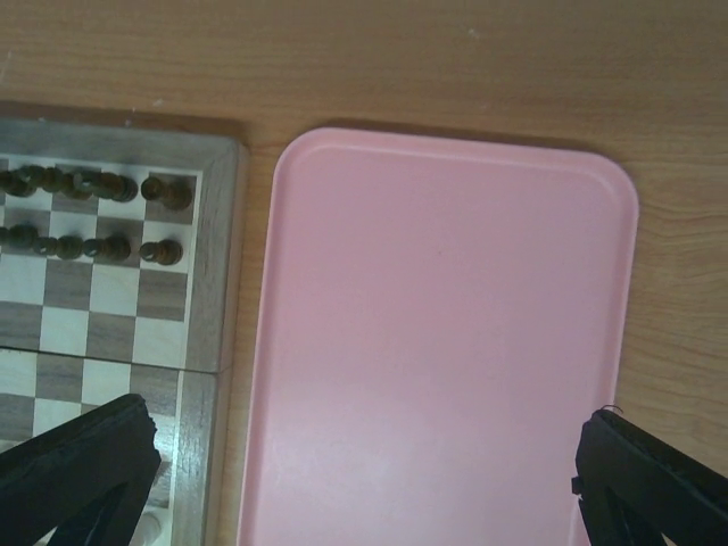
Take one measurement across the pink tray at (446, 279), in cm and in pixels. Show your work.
Actual size ≈ 22.4 cm
Opposite edges: (259, 334), (616, 368)
Apparent size = √((616 − 259)² + (368 − 334)²) = 359 px
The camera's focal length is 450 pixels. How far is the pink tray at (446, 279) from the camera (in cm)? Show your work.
Distance from the camera = focal length × actual size ÷ apparent size = 450 × 22.4 ÷ 359 = 28.1 cm
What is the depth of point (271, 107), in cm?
28.8
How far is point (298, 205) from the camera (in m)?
0.285
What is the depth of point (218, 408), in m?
0.275
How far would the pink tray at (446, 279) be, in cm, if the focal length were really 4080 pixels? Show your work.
Distance from the camera = focal length × actual size ÷ apparent size = 4080 × 22.4 ÷ 359 = 254.6 cm
